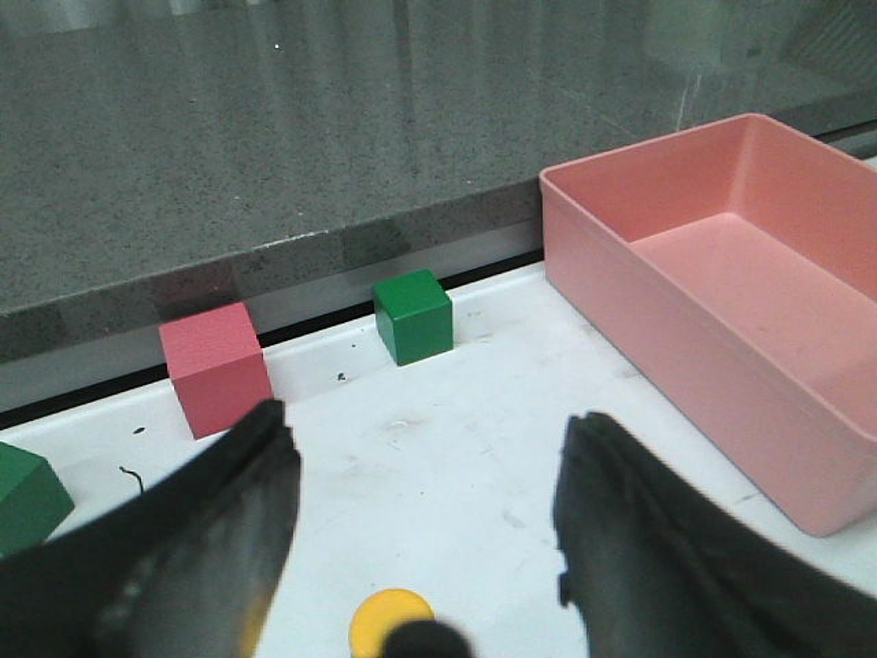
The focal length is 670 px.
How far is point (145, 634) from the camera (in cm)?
6.7
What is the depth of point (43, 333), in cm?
46.1
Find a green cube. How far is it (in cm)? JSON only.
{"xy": [413, 307], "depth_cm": 50.2}
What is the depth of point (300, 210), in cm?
52.9
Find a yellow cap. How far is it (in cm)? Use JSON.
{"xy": [388, 609], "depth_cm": 29.8}
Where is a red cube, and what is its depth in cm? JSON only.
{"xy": [214, 359], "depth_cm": 44.8}
